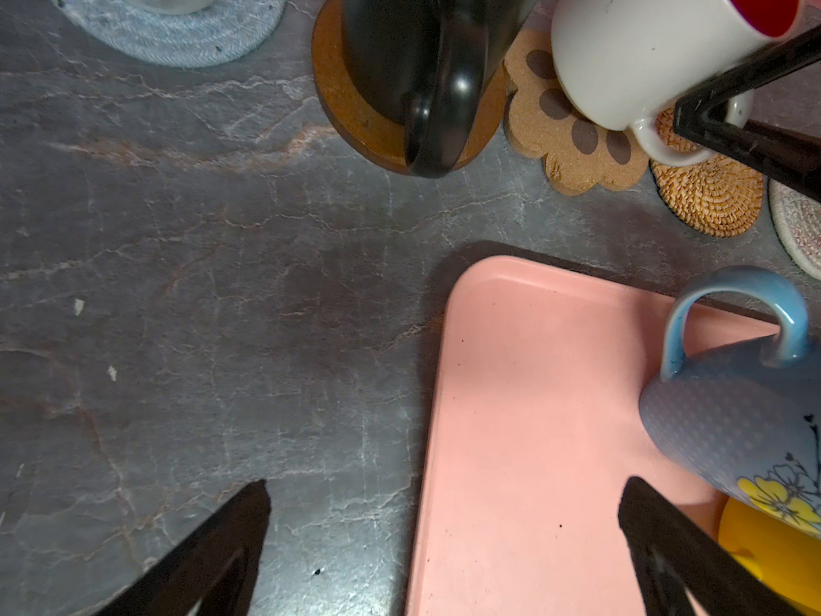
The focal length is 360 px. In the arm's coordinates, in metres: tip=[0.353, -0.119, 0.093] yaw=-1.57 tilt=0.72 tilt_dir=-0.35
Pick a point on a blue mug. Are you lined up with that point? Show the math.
Blue mug: at (765, 420)
Spot straight below the gripper: (391, 445)
Gap right in the image ≈ 0.134 m
Gap up in the image ≈ 0.013 m
Image right, in the arm's axes = (cos(yaw), sin(yaw)) = (cos(-1.57), sin(-1.57)) = (0.001, -1.000)
Image up, in the arm's axes = (-sin(yaw), cos(yaw)) = (1.000, 0.001)
Move = gap right · image right + gap up · image up = 0.134 · (0.001, -1.000) + 0.013 · (1.000, 0.001) = (0.013, -0.134) m
Goal = tip + move = (0.353, -0.119) + (0.013, -0.134) = (0.366, -0.253) m
Length of the move = √(0.013² + (-0.134)²) = 0.135 m
Lined up (within 0.02 m)? 0.135 ≥ 0.02, so no
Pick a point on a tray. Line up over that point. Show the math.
Tray: at (517, 392)
Spot straight below the gripper: (391, 445)
Gap right in the image ≈ 0.067 m
Gap up in the image ≈ 0.022 m
Image right, in the arm's axes = (cos(yaw), sin(yaw)) = (cos(-1.57), sin(-1.57)) = (0.001, -1.000)
Image up, in the arm's axes = (-sin(yaw), cos(yaw)) = (1.000, 0.001)
Move = gap right · image right + gap up · image up = 0.067 · (0.001, -1.000) + 0.022 · (1.000, 0.001) = (0.022, -0.067) m
Goal = tip + move = (0.353, -0.119) + (0.022, -0.067) = (0.375, -0.186) m
Length of the move = √(0.022² + (-0.067)²) = 0.071 m
Lined up to begin with (within 0.02 m)? 0.071 ≥ 0.02, so no
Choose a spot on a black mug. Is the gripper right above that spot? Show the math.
Black mug: at (413, 35)
Spot straight below the gripper: (391, 445)
Gap right in the image ≈ -0.006 m (measured in the arm's xy plane; from this camera angle, the point appears right of the landing spot)
Gap up in the image ≈ 0.150 m
Image right, in the arm's axes = (cos(yaw), sin(yaw)) = (cos(-1.57), sin(-1.57)) = (0.001, -1.000)
Image up, in the arm's axes = (-sin(yaw), cos(yaw)) = (1.000, 0.001)
Move = gap right · image right + gap up · image up = -0.006 · (0.001, -1.000) + 0.150 · (1.000, 0.001) = (0.150, 0.006) m
Goal = tip + move = (0.353, -0.119) + (0.150, 0.006) = (0.503, -0.113) m
Length of the move = √(0.150² + 0.006²) = 0.150 m
Lined up (within 0.02 m)? 0.150 ≥ 0.02, so no
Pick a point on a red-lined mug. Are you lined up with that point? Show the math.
Red-lined mug: at (639, 52)
Spot straight below the gripper: (391, 445)
Gap right in the image ≈ 0.098 m
Gap up in the image ≈ 0.165 m
Image right, in the arm's axes = (cos(yaw), sin(yaw)) = (cos(-1.57), sin(-1.57)) = (0.001, -1.000)
Image up, in the arm's axes = (-sin(yaw), cos(yaw)) = (1.000, 0.001)
Move = gap right · image right + gap up · image up = 0.098 · (0.001, -1.000) + 0.165 · (1.000, 0.001) = (0.165, -0.098) m
Goal = tip + move = (0.353, -0.119) + (0.165, -0.098) = (0.518, -0.217) m
Length of the move = √(0.165² + (-0.098)²) = 0.192 m
Lined up (within 0.02 m)? 0.192 ≥ 0.02, so no
